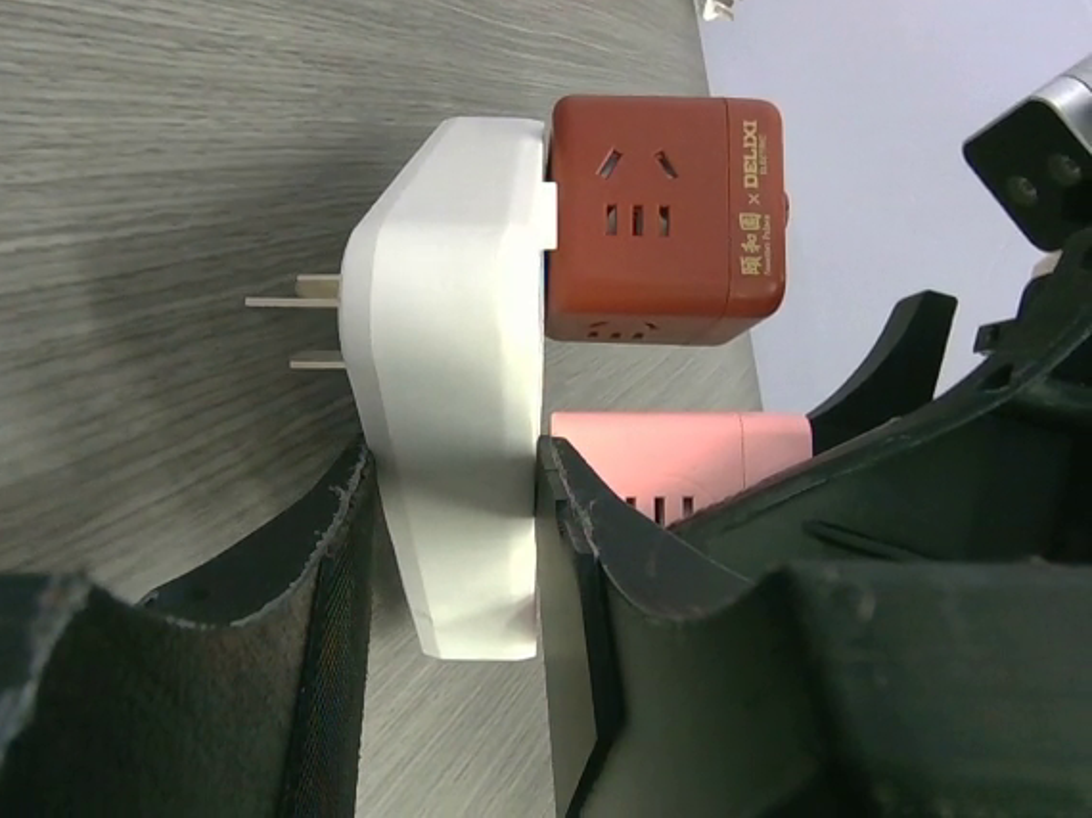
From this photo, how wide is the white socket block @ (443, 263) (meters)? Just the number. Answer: 0.032
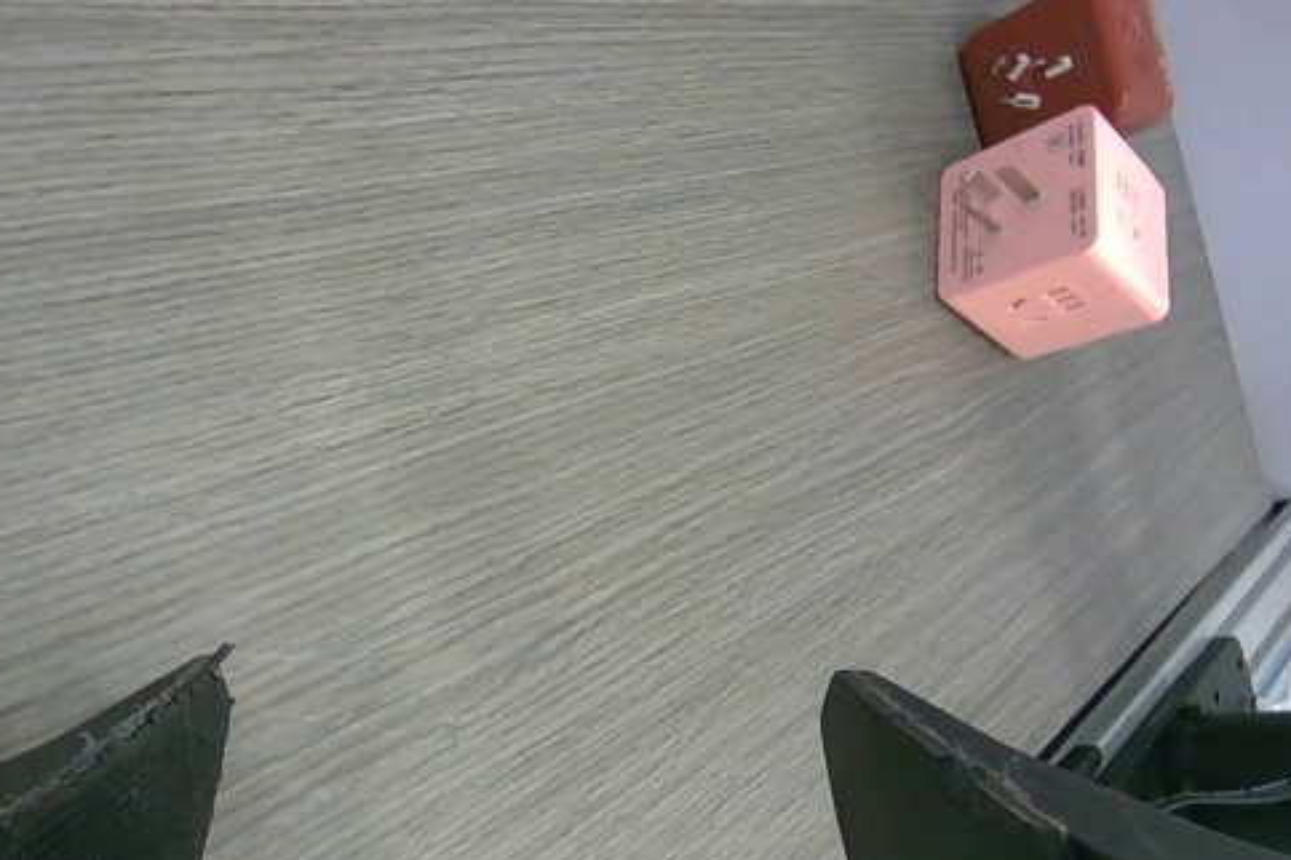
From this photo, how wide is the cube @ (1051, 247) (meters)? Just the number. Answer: 0.085
